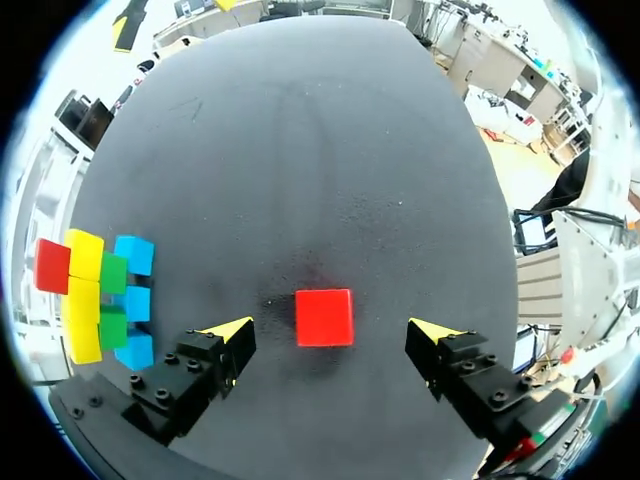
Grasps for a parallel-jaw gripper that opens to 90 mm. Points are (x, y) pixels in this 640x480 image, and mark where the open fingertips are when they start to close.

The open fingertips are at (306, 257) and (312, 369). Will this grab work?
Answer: Yes

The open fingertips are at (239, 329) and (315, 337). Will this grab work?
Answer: No

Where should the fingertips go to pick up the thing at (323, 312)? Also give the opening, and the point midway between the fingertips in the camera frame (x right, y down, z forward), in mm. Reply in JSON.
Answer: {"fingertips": [[284, 314], [365, 312]], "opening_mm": 51, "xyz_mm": [-3, 44, 127]}

